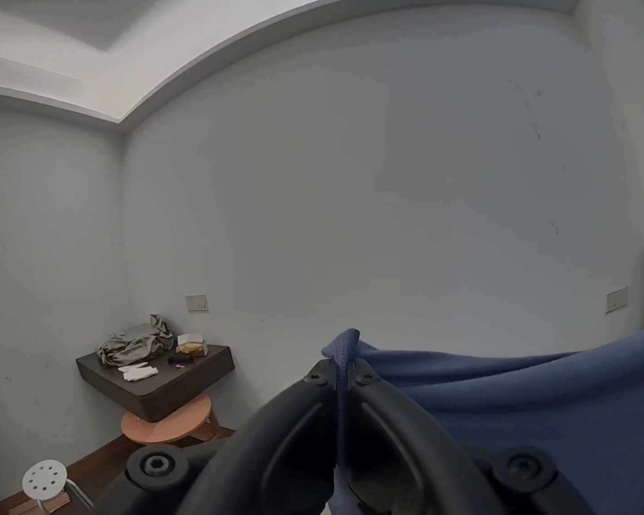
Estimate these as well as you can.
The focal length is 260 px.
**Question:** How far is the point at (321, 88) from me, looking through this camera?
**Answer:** 1.031m

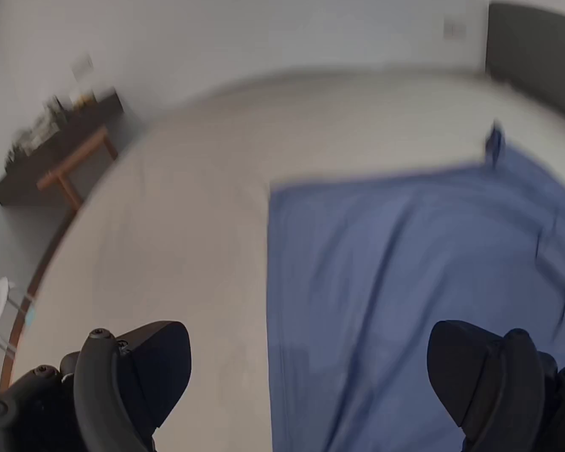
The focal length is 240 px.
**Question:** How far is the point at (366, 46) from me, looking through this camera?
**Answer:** 0.977m

